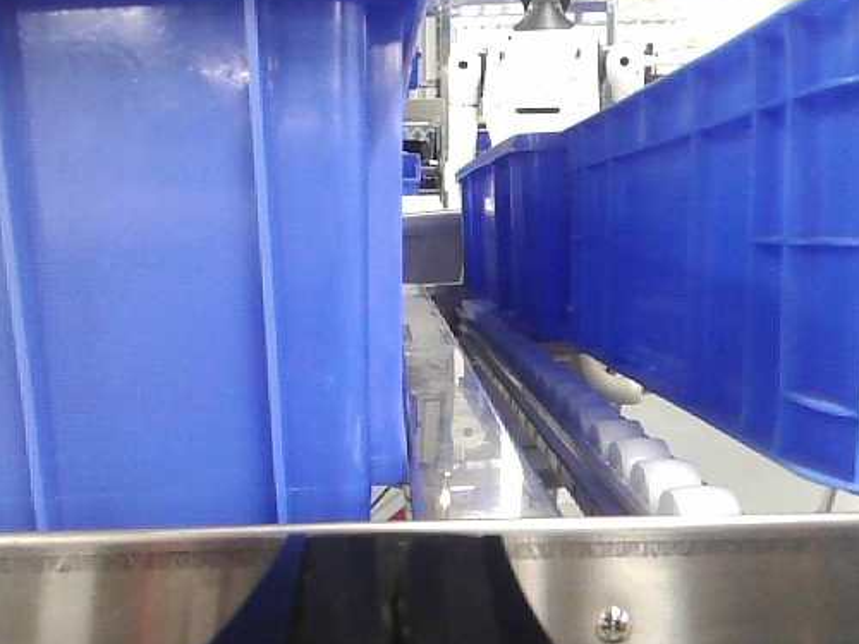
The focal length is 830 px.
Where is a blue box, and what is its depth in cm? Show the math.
Pixel: (760, 205)
Edges: (757, 26), (757, 447)
Span in pixels = 447 - 26 = 421 px
True span: about 16.2 cm
Distance = focal length * true span / span in pixels = 830 * 16.2 / 421 = 31.9 cm
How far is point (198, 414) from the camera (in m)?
0.24
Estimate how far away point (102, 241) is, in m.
0.23
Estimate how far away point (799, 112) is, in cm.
29.3
